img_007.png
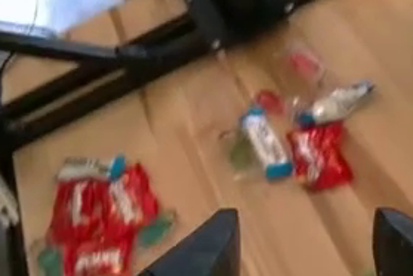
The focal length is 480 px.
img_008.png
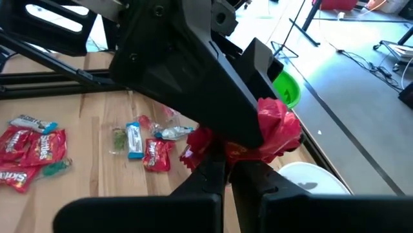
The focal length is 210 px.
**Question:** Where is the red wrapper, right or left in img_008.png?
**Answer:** Left.

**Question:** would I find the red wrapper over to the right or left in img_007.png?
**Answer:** Right.

